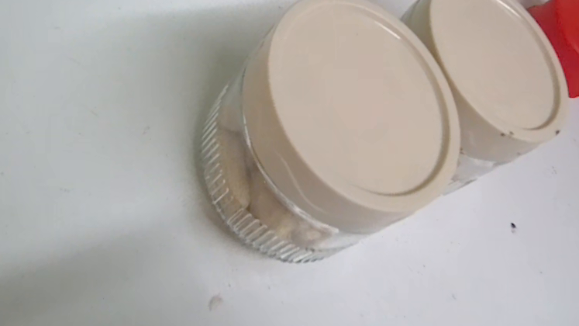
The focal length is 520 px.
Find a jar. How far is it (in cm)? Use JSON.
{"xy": [332, 125], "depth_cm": 16.8}
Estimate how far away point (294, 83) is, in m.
0.168
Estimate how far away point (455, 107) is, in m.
0.196
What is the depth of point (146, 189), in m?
0.202
